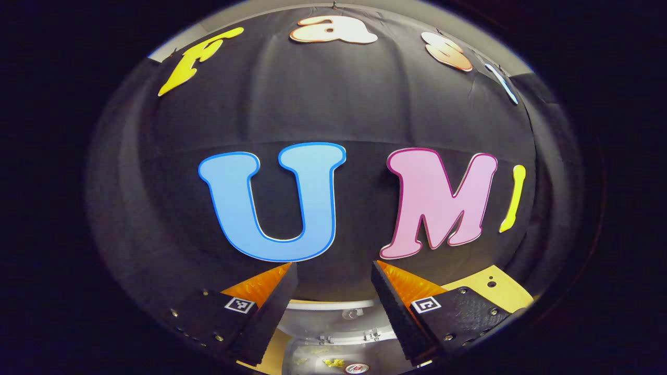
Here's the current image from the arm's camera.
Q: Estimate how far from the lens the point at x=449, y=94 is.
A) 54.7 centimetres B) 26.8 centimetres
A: B
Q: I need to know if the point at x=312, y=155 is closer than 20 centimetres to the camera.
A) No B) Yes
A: A
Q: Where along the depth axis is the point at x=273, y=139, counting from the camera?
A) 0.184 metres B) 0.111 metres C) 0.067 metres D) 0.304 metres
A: D
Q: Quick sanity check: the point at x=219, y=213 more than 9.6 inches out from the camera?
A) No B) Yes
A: B
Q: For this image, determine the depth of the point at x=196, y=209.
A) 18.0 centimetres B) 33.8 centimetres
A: B
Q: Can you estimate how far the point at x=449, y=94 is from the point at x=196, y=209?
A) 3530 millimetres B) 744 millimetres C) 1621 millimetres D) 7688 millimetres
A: B
